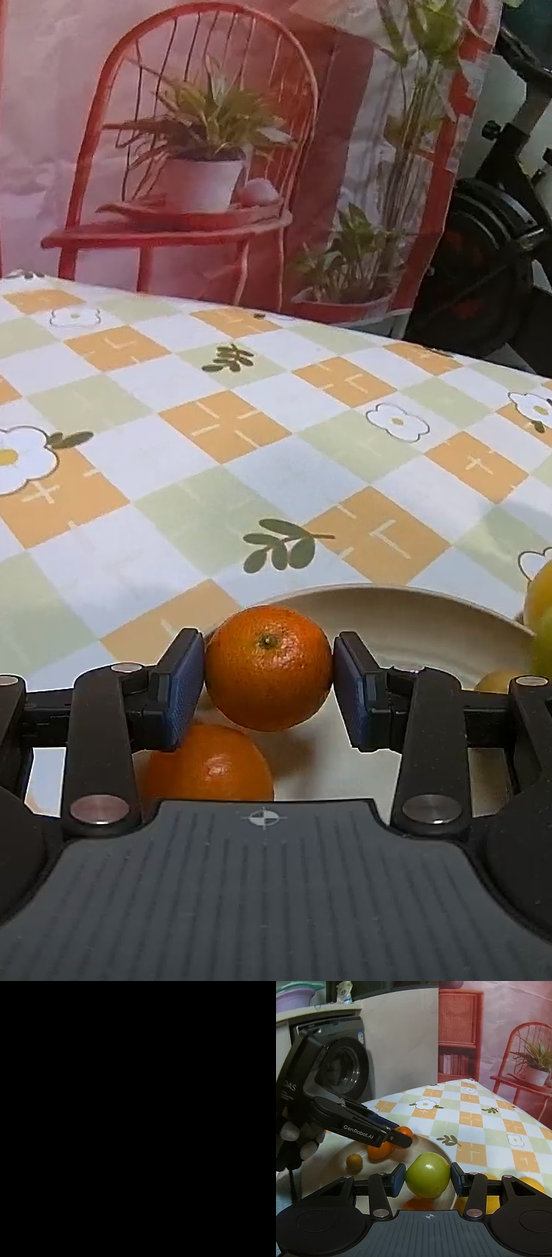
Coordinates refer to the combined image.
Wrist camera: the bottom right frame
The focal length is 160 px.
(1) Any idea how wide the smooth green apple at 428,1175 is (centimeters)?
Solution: around 3.7 cm
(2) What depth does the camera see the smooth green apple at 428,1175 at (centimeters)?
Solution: around 12.3 cm
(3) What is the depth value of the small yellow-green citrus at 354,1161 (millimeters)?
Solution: around 223 mm
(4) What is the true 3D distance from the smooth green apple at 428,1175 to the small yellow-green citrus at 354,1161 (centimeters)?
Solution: around 15.2 cm
